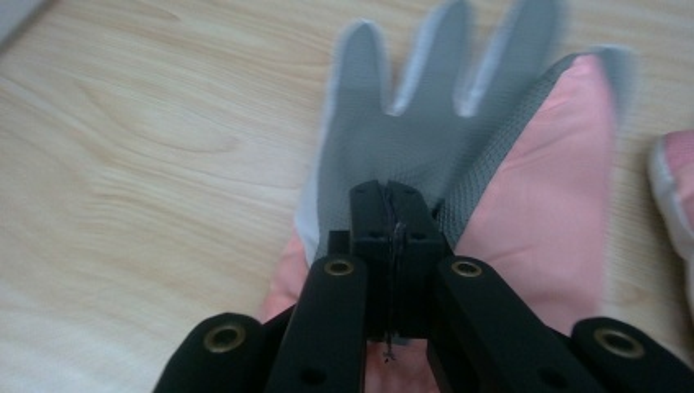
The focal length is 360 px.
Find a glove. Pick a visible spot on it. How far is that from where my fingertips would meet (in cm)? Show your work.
Where the fingertips would meet: at (374, 217), depth: about 11.2 cm
Glove: at (524, 166), depth: about 13.6 cm
Ahead = object depth - fingertip depth = 13.6 - 11.2 = 2.4 cm
Right of the fingertips: about 5.9 cm
Down from the fingertips: about -1.8 cm
Total distance = sqrt(ahead^2 + right^2 + down^2) = sqrt(2.4^2 + 5.9^2 + (-1.8)^2) = 6.6 cm
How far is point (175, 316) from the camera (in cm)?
13.7
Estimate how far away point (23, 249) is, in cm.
15.1
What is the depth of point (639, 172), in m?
0.15
